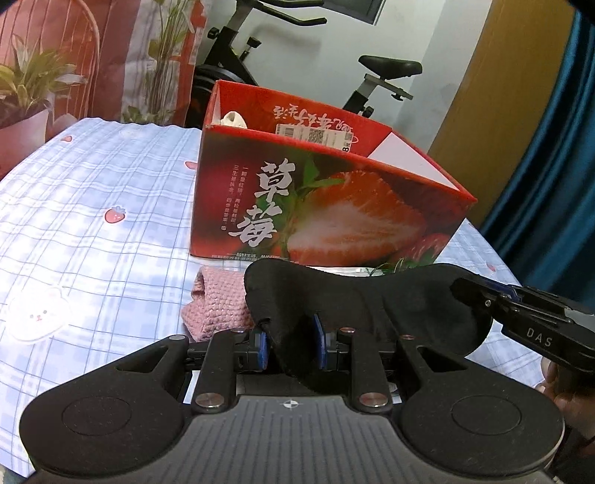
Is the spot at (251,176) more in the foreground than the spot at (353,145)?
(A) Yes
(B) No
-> (A)
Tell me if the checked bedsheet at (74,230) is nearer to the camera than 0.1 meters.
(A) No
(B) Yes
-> (A)
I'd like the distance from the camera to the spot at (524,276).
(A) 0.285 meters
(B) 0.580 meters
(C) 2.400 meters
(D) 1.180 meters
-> (B)
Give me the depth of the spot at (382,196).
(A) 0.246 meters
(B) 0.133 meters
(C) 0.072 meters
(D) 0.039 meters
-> (A)
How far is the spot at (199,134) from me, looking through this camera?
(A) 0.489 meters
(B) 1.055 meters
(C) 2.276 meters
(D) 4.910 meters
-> (A)
